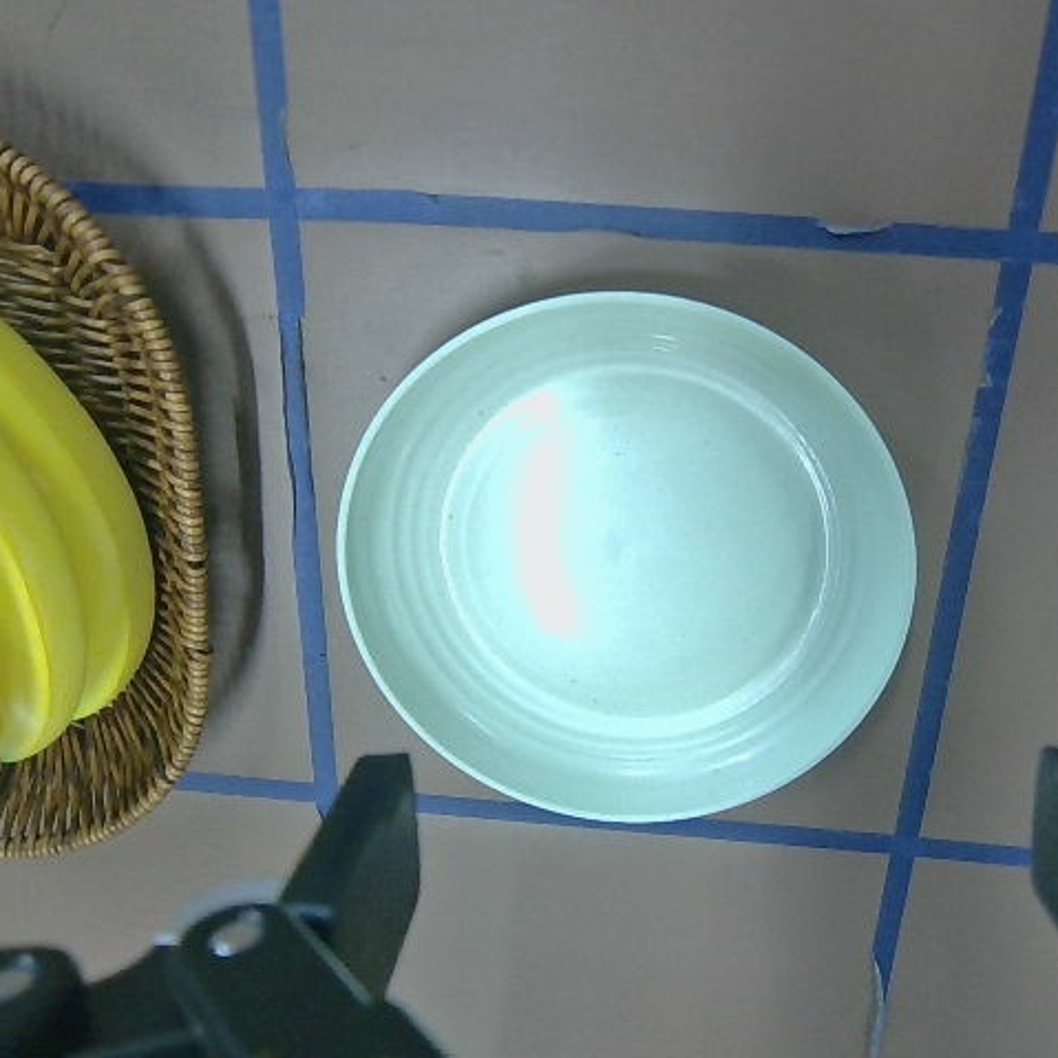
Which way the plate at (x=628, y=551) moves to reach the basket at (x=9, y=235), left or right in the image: left.
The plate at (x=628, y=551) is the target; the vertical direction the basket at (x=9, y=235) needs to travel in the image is down.
